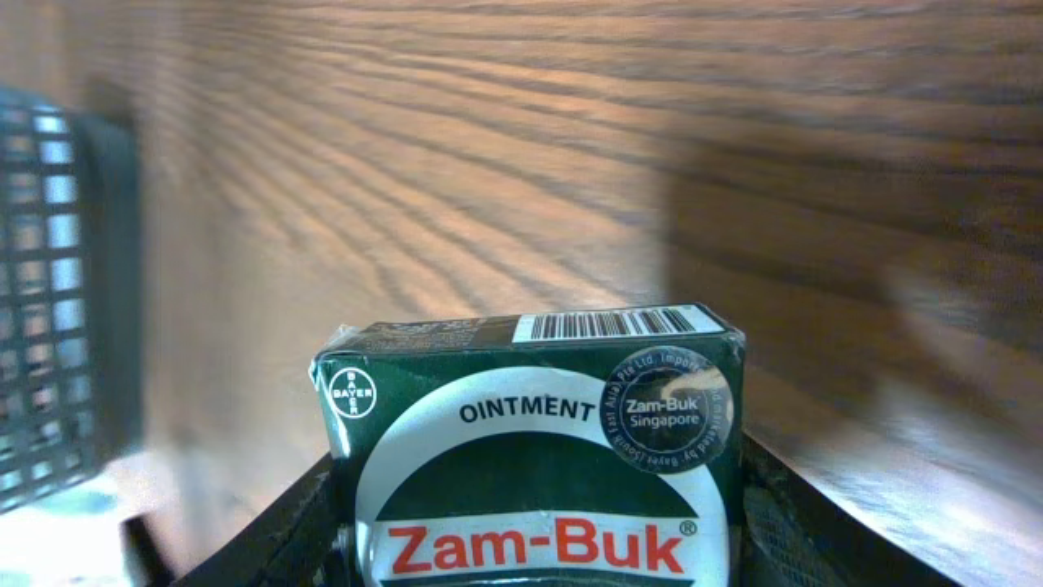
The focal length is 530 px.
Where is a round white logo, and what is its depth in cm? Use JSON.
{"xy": [352, 388], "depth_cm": 7.5}
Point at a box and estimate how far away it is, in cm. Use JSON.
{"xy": [533, 431], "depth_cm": 7.3}
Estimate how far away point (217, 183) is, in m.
0.326
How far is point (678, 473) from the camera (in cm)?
7.2
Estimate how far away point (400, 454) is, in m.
0.075
